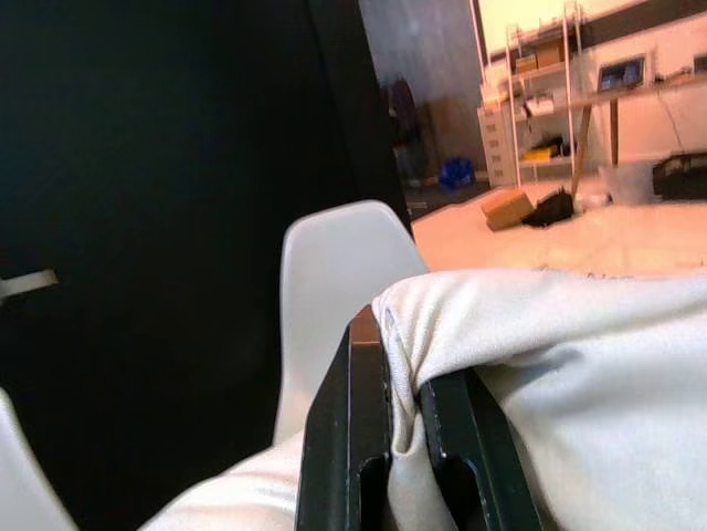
1. Estimate the camera's range to the spot at pixel 625,427.
Options: 41.7cm | 7.4cm | 23.4cm | 13.2cm
7.4cm
2. The spot at pixel 461,394 and the spot at pixel 83,101: which one is nearer to the camera?
Options: the spot at pixel 83,101 | the spot at pixel 461,394
the spot at pixel 461,394
3. Which one is closer up, the spot at pixel 607,396 or the spot at pixel 388,215?
Options: the spot at pixel 607,396 | the spot at pixel 388,215
the spot at pixel 607,396
4. how far apart the spot at pixel 620,329 and the spot at pixel 607,396
1.3cm
5. What's the depth of the spot at pixel 571,294 in this frame?
Options: 8.7cm | 4.1cm
8.7cm
6. What depth would a depth sensor at the camera report for the spot at pixel 620,329?
Options: 15.6cm | 8.0cm | 30.3cm
8.0cm
